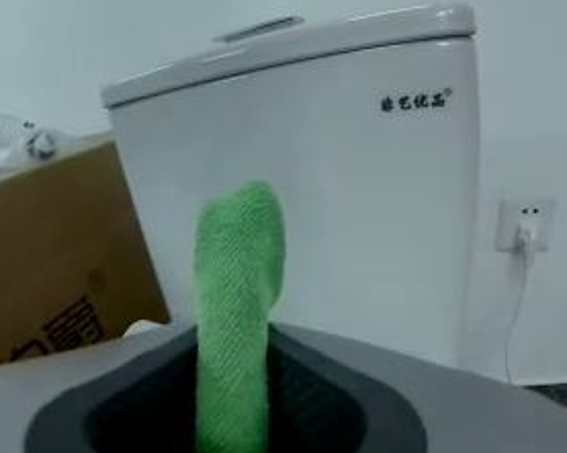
depth gap the tank near x=301, y=156 vs the cloth near x=236, y=341 (centimeters): 14.7
camera-to-surface at x=424, y=140 distance (centimeters): 20.9
farthest of the surface at x=447, y=306 and the surface at x=504, y=152: surface at x=504, y=152
farther object (the surface at x=146, y=208 | the surface at x=437, y=197): surface at x=146, y=208
farther from camera (the surface at x=134, y=39 vs the surface at x=181, y=214): surface at x=134, y=39
dist the cloth near x=236, y=341 to the tank near x=301, y=156 (centimeters): 17.6
